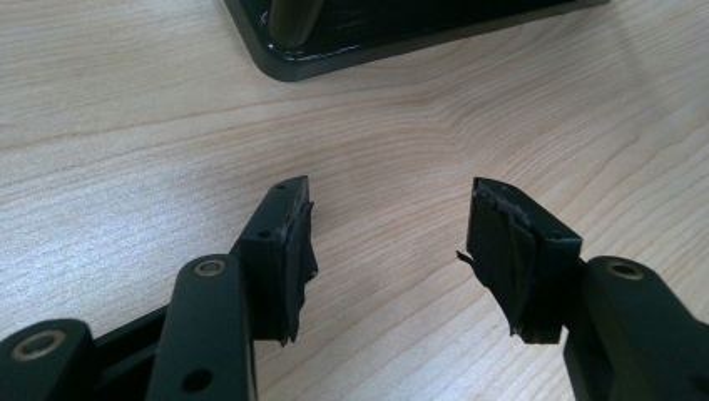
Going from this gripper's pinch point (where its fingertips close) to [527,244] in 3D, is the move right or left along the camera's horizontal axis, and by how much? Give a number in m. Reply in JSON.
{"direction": "right", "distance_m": 0.025}

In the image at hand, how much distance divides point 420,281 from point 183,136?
100 mm

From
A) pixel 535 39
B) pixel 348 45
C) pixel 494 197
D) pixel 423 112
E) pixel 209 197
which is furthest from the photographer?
pixel 535 39

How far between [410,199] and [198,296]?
101mm

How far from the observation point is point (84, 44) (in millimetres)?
117

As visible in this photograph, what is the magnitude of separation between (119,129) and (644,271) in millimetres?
140

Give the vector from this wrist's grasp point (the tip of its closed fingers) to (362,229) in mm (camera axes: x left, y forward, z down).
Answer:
(7, 25, 9)

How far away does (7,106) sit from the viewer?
10.4cm

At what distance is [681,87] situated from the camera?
10.28 inches

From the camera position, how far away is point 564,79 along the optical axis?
0.690 feet

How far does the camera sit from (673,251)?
0.206 metres

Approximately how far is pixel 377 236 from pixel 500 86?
11.1 centimetres

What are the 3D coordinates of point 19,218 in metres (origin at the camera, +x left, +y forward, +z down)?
(0.092, 0.099, 0.005)

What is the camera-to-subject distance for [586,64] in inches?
8.79

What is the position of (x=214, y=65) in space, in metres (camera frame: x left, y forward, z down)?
(0.051, 0.132, -0.049)

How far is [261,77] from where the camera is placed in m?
0.137

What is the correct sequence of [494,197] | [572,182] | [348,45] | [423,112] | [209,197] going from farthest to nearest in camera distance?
[572,182]
[423,112]
[348,45]
[209,197]
[494,197]

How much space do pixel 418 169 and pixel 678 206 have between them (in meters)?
0.184

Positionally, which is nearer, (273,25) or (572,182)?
(273,25)

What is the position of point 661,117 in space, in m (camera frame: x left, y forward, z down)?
(-0.204, 0.240, -0.055)

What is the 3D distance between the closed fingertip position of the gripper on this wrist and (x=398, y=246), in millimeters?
34

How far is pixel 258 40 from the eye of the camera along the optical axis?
0.129 meters

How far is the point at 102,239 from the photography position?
0.343 feet

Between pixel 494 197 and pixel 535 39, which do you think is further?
pixel 535 39

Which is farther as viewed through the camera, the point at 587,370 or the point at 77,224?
the point at 77,224

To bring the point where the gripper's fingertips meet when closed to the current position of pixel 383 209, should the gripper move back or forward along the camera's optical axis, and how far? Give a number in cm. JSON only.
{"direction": "forward", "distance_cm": 3.1}
